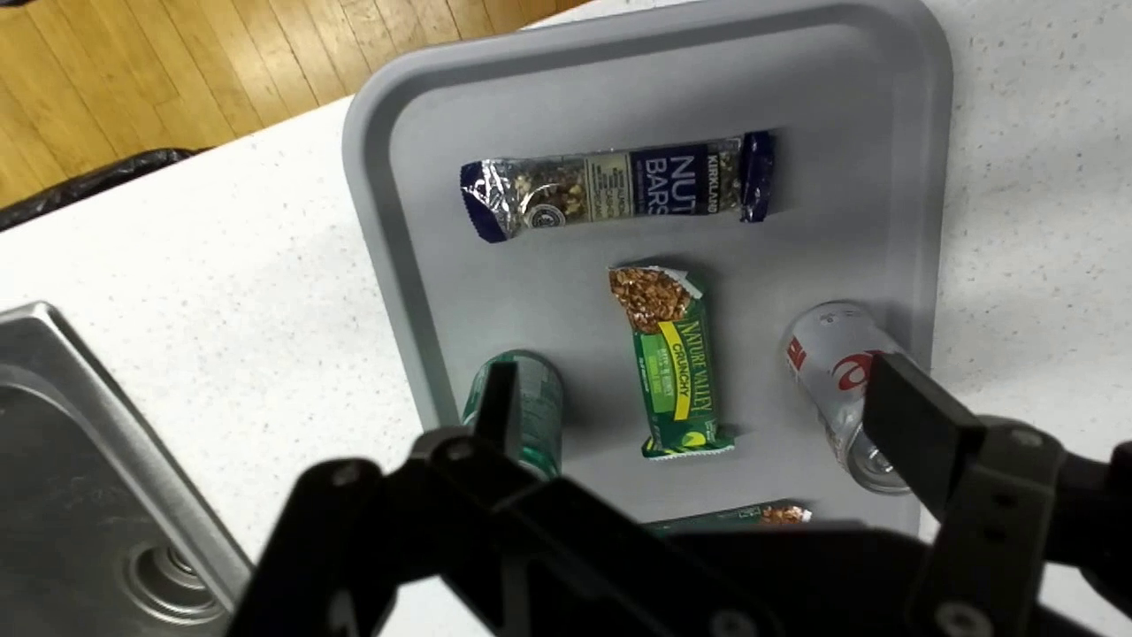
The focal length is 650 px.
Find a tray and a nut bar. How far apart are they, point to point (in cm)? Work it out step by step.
Tray: pixel (827, 72), depth ~ 32.5 cm
Nut bar: pixel (705, 178), depth ~ 33.0 cm
Gap across the image ~ 8.0 cm
Depth gap = 33.0 - 32.5 = 0.5 cm
Distance = sqrt(gap across the image**2 + depth gap**2) = sqrt(8.0**2 + 0.5**2) = 8.0 cm
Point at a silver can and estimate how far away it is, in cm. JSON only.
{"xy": [835, 339], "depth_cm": 33.8}
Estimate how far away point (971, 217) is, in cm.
35.5
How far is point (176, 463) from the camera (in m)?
0.445
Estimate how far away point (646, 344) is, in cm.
36.6
